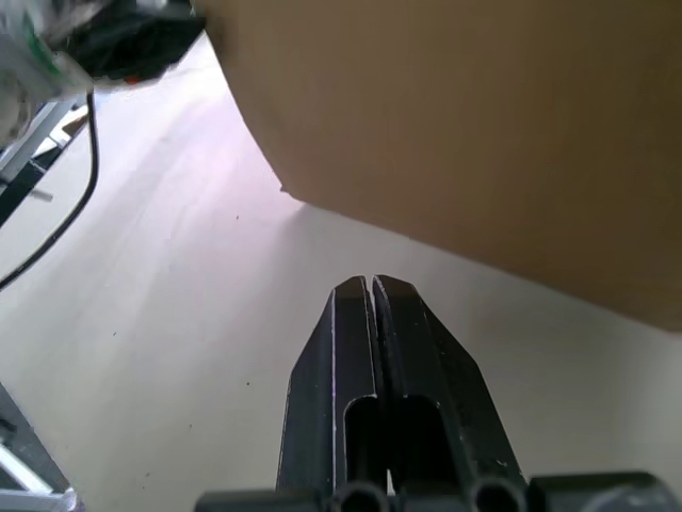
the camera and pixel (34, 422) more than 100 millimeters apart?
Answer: Yes.
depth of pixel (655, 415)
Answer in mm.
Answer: 113
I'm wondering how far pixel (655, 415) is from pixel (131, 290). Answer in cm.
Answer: 28.4
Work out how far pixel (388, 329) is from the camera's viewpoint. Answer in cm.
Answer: 7.3
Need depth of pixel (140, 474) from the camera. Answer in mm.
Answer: 199
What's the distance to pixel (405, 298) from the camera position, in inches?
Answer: 3.1
